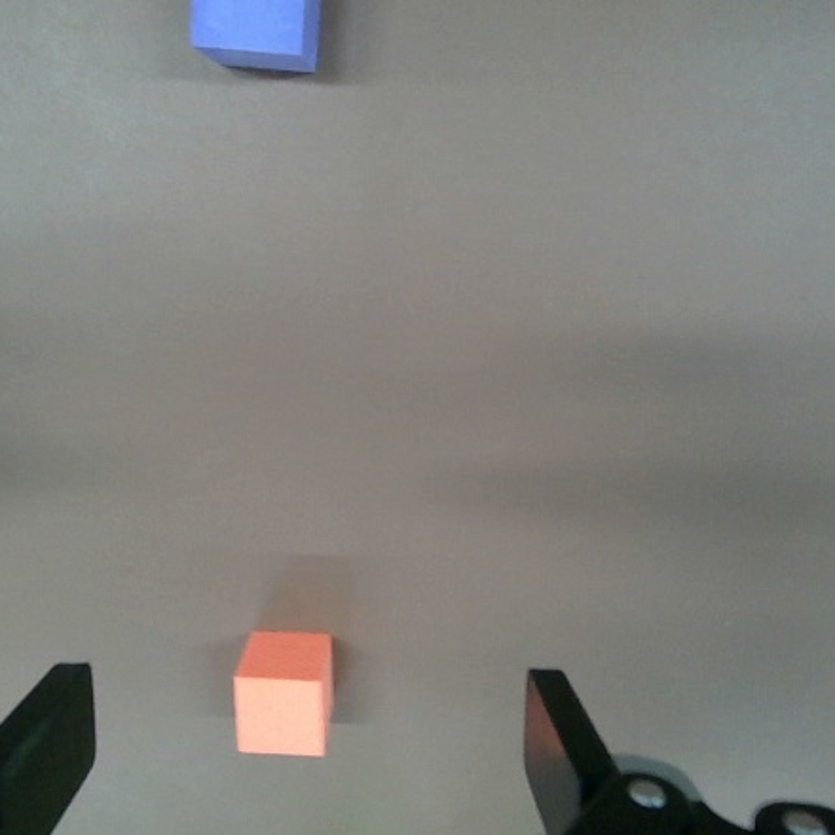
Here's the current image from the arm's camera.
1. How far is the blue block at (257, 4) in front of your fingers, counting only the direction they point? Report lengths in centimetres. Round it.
25
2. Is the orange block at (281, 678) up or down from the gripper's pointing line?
down
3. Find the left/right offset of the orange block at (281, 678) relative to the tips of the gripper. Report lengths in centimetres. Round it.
left by 4
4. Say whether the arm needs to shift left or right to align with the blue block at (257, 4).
left
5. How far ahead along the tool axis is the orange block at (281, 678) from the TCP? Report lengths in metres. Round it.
0.33
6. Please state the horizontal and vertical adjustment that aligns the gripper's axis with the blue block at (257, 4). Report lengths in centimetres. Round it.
left by 4, up by 25
